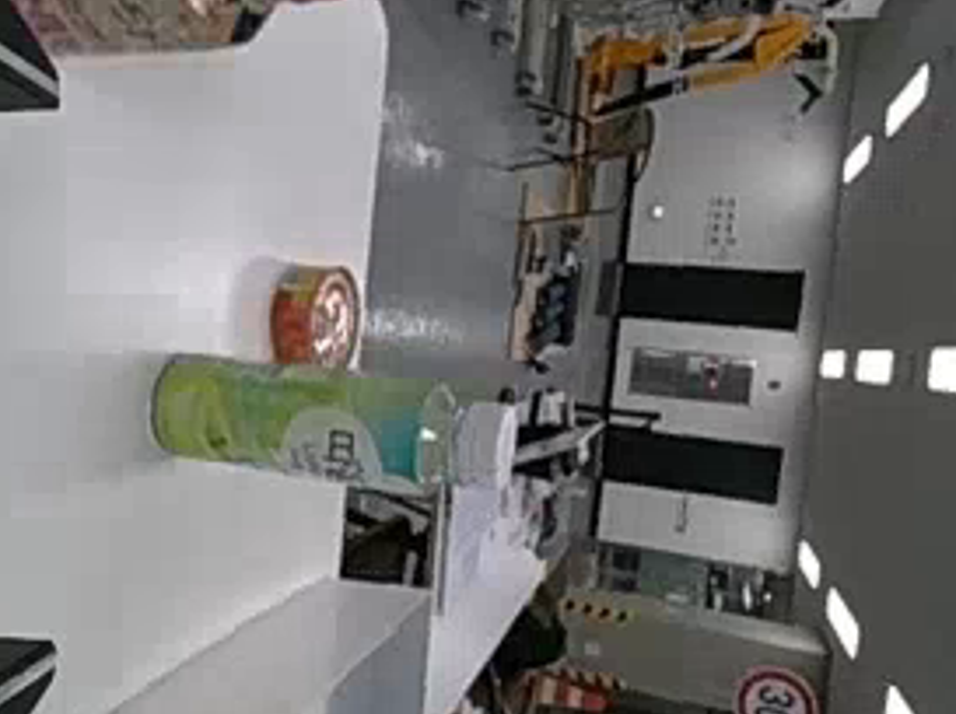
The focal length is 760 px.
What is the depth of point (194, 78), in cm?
39.5
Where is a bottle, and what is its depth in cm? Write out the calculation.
Position in the image: (369, 432)
Edge pixels: (327, 476), (342, 372)
Size in pixels = sqrt((342 - 327)^2 + (476 - 372)^2) = 105 px
True size ≈ 4.9 cm
Depth = focal length * true size / size in pixels = 760 * 4.9 / 105 = 35.5 cm
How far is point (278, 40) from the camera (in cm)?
46.7
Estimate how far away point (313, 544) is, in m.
0.594
